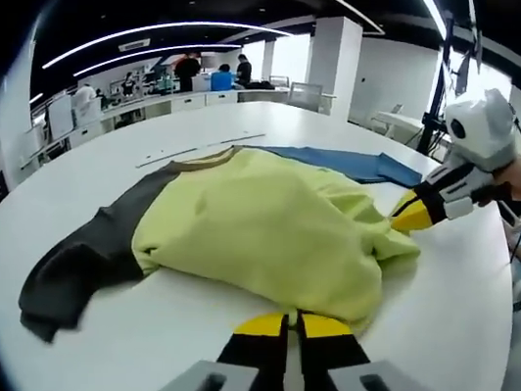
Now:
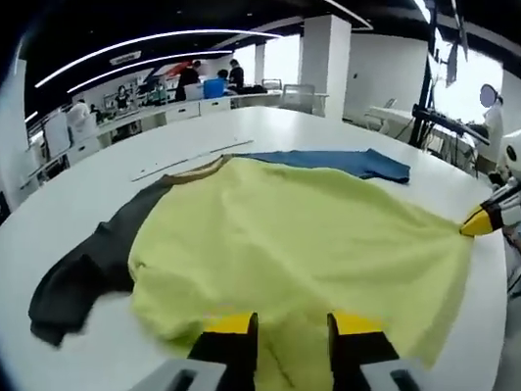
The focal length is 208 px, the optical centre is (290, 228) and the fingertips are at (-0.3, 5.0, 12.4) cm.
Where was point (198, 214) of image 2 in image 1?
[208, 204]
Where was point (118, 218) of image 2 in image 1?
[120, 203]
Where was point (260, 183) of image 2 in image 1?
[272, 177]
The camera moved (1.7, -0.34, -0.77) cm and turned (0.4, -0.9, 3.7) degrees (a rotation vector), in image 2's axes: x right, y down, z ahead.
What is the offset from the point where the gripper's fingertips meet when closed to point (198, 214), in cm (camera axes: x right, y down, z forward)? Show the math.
In image 1: (208, 204)
Lens distortion: too large to triangulate
Depth by eye: about 21.7 cm
Right of the camera: about -10.4 cm
Down from the camera: about -1.6 cm
Offset = (right, down, depth) - fingertips = (-10.4, -1.6, 21.7) - (-0.3, 5.0, 12.4) = (-10.1, -6.6, 9.3) cm
Between the fingers? no
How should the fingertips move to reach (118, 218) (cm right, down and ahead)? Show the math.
In image 1: (120, 203)
Lens distortion: too large to triangulate
Depth by eye: about 20.4 cm
Right of the camera: about -22.9 cm
Down from the camera: about -1.3 cm
Offset = (right, down, depth) - fingertips = (-22.9, -1.3, 20.4) - (-0.3, 5.0, 12.4) = (-22.6, -6.3, 8.0) cm
Between the fingers? no
